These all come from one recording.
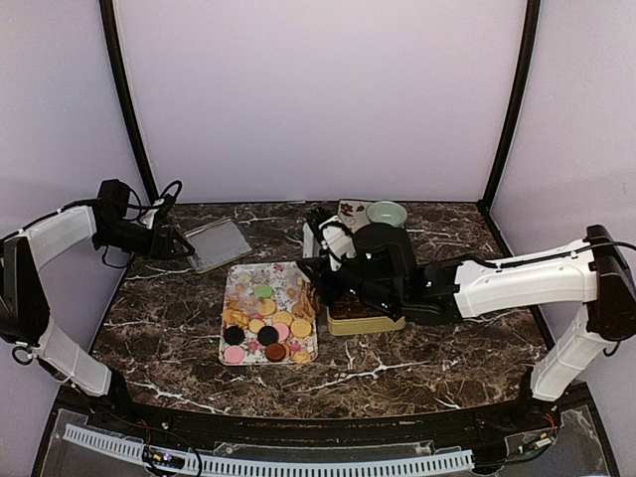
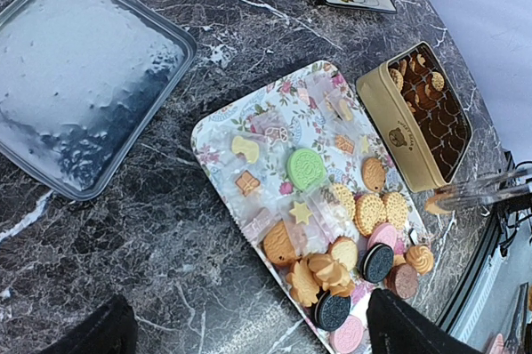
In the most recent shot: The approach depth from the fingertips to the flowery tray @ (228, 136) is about 19.4 cm.
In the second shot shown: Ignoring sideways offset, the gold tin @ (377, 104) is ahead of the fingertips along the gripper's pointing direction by 29.5 cm.
